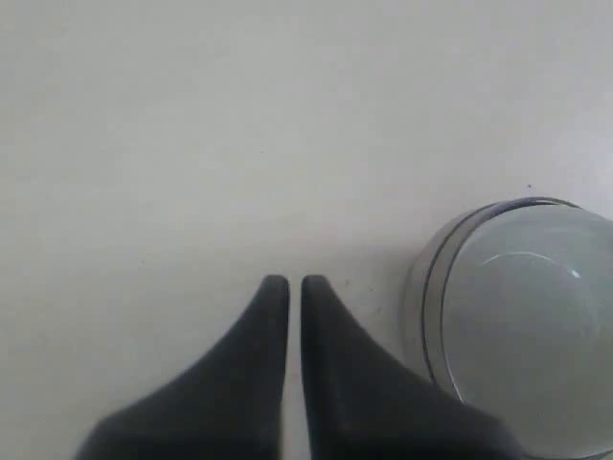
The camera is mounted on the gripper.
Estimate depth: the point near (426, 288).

About 24.5cm from the camera.

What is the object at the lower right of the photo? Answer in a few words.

A round grey dish-like object

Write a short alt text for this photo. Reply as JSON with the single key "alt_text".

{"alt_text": "A dark gripper above a pale surface, with a round grey object at the right"}

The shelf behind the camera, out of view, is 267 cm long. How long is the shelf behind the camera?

The shelf behind the camera is 267 cm long.

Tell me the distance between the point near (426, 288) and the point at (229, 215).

~12.8cm

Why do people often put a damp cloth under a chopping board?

It keeps the board from sliding around while they cut.

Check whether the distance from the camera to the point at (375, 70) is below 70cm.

Yes.

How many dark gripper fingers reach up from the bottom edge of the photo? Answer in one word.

Two

